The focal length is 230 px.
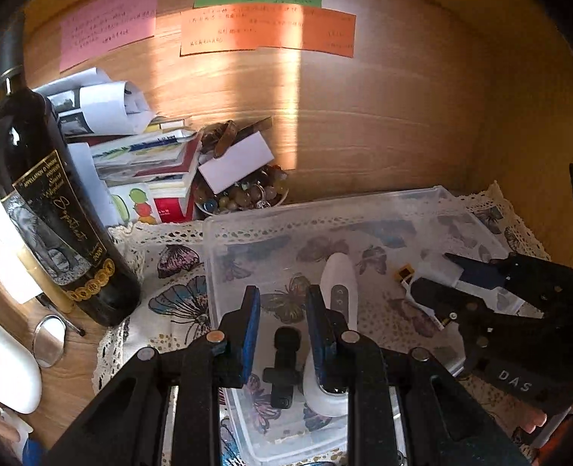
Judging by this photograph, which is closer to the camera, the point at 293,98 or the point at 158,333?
the point at 158,333

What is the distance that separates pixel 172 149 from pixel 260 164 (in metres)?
0.094

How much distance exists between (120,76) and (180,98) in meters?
0.091

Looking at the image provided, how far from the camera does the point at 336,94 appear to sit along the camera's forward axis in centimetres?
26.0

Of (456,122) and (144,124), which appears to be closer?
(144,124)

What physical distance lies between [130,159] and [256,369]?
0.196m

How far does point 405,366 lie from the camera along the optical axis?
2.50 inches

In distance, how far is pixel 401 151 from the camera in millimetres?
332

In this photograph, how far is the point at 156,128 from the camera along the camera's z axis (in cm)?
19.6

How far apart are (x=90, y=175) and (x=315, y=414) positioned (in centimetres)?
24.9

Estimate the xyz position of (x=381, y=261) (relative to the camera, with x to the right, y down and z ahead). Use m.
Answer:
(0.105, 0.031, 0.242)

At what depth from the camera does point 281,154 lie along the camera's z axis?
0.305 meters

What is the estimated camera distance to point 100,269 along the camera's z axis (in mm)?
144

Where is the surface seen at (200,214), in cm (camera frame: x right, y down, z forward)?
(-9.1, -2.0, 23.5)

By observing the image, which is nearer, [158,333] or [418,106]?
[158,333]

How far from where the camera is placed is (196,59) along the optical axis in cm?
19.7

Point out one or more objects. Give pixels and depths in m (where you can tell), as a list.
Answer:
- dark wine bottle (45, 201)
- small gold-and-black lighter (404, 272): 0.218 m
- clear plastic bin (323, 217)
- small black mount (285, 364): 0.143 m

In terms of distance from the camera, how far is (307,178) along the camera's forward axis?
0.335m
